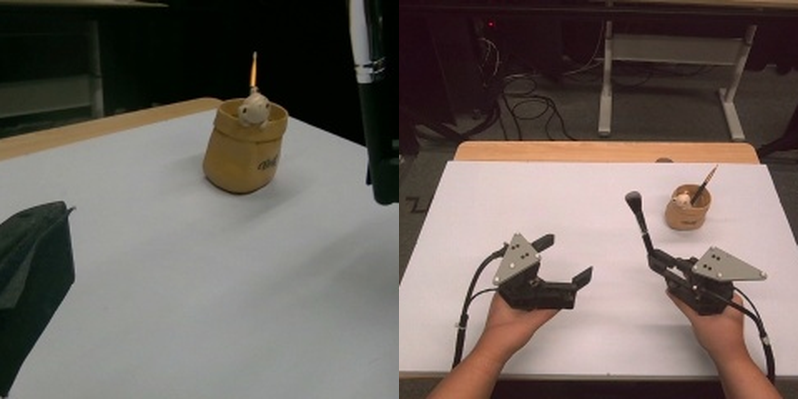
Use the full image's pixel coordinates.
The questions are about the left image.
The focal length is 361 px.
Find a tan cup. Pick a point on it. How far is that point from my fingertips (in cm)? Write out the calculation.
Where the fingertips would meet: pixel (236, 221), depth ≈ 11.2 cm
Tan cup: pixel (243, 153), depth ≈ 34.7 cm
Forward = object depth − fingertip depth = 34.7 − 11.2 = 23.5 cm
Right of the fingertips ≈ 2.9 cm
Down from the fingertips ≈ -5.0 cm
Total distance = √(forward² + right² + down²) = √(23.5² + 2.9² + (-5.0)²) = 24.2 cm
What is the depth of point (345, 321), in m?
0.249
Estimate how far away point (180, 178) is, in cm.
39.1
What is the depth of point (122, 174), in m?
0.388
